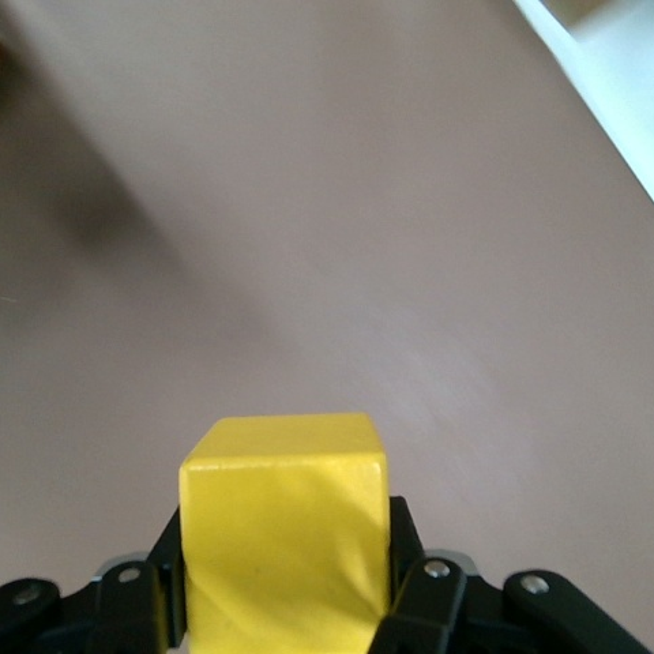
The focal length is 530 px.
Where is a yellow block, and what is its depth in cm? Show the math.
Pixel: (285, 493)
Edges: (181, 534), (388, 534)
Apparent size = 388 - 181 = 207 px
Actual size ≈ 5.0 cm
Depth = focal length · actual size / apparent size = 530 · 5.0 / 207 = 12.8 cm
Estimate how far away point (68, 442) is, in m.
0.459
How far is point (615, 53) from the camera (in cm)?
45.8
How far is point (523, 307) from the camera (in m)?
0.477
